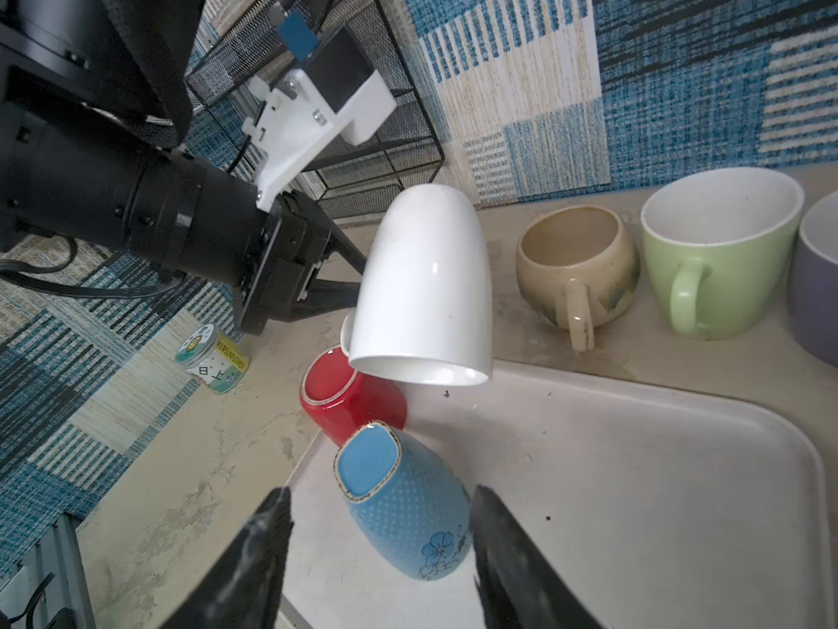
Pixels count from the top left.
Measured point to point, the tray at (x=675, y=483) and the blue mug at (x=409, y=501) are 0.180 m apart.
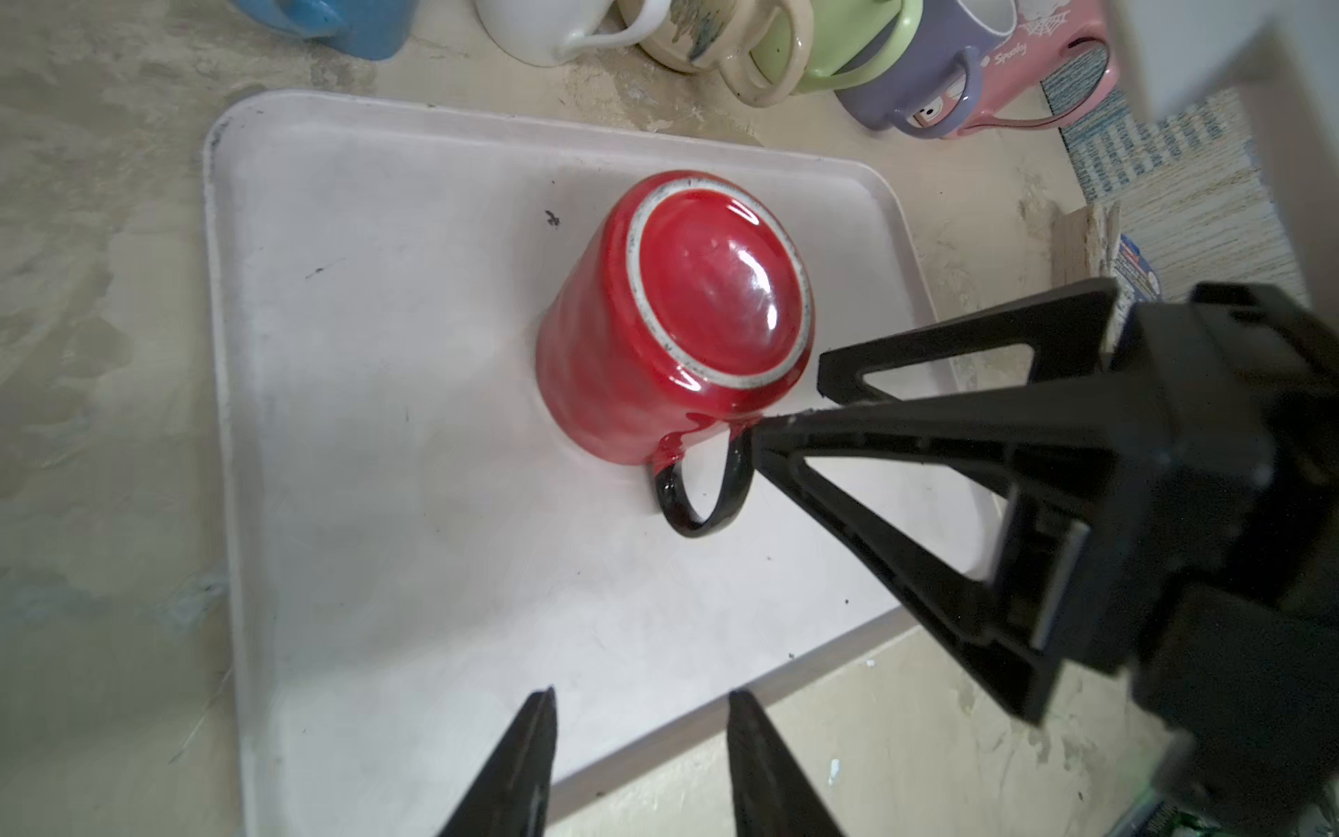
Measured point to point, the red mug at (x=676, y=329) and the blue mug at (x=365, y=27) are 0.177 m apart.
